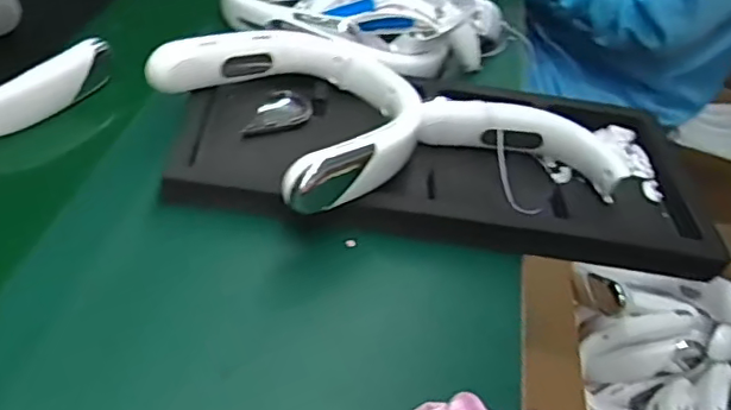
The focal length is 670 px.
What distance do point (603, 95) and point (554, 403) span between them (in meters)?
0.541

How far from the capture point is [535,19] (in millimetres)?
1179

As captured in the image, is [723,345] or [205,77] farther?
[723,345]

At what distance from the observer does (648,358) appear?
105.8 cm

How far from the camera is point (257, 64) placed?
661mm

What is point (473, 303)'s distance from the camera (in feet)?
1.836

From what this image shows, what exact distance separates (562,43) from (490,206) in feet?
2.138

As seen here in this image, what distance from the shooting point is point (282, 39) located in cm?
68.2

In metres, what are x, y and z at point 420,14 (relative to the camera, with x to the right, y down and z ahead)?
(0.058, -0.209, 0.748)

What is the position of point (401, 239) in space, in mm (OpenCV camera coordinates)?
(29, 29, 577)

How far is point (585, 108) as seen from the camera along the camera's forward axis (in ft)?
2.534

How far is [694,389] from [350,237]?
699 mm

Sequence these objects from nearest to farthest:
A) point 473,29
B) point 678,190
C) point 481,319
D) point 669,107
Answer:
point 481,319, point 678,190, point 473,29, point 669,107

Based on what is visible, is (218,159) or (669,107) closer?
(218,159)

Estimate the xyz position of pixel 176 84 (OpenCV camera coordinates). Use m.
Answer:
(-0.177, -0.113, 0.612)

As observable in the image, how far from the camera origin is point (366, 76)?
650 mm

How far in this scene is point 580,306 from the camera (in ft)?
3.419

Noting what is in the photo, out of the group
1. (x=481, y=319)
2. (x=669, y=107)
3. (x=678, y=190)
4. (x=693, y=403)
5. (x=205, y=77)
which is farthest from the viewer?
(x=669, y=107)

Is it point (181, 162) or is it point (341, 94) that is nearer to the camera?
point (181, 162)

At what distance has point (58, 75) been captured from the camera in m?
0.637

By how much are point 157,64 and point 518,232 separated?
353 mm

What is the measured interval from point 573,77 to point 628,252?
65.2 cm

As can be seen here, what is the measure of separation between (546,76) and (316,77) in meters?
0.600
